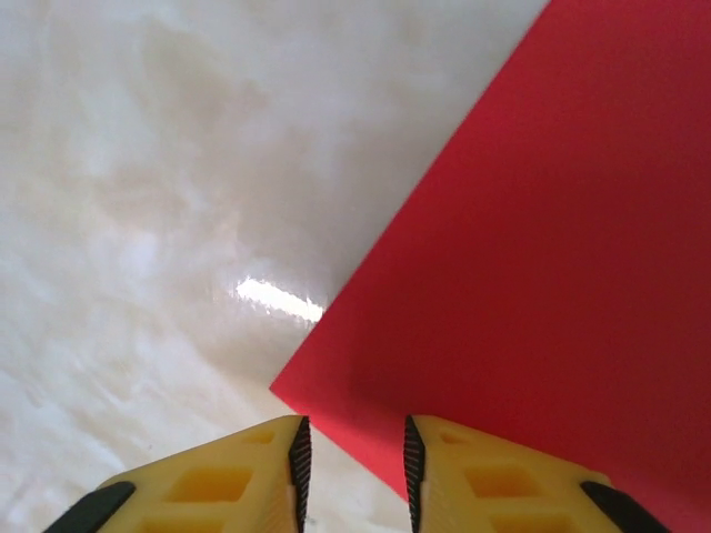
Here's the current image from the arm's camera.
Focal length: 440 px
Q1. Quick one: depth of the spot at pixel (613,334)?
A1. 8.0 centimeters

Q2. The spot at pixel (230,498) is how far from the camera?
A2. 7.1 centimeters

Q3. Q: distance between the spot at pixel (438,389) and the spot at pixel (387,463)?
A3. 2.5 centimeters

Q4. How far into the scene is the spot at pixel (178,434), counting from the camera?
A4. 12.3 centimeters

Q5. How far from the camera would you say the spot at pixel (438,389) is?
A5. 9.4 centimeters

